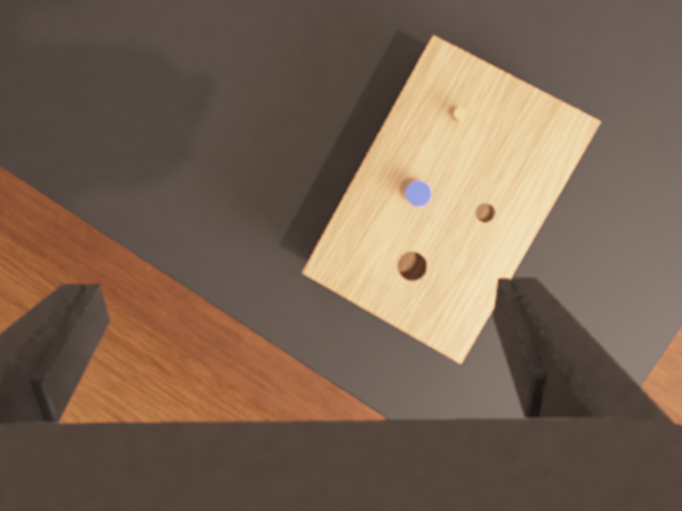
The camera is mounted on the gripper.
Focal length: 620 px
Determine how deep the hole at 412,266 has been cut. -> 0.02 m
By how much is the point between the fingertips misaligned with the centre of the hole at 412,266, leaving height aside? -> 0.02 m
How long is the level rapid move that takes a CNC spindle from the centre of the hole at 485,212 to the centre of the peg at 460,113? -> 0.06 m
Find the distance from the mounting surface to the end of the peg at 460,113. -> 0.01 m
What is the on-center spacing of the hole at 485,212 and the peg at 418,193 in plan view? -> 0.04 m
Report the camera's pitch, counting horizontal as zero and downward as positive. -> 83 deg
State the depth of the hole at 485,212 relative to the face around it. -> 0.01 m
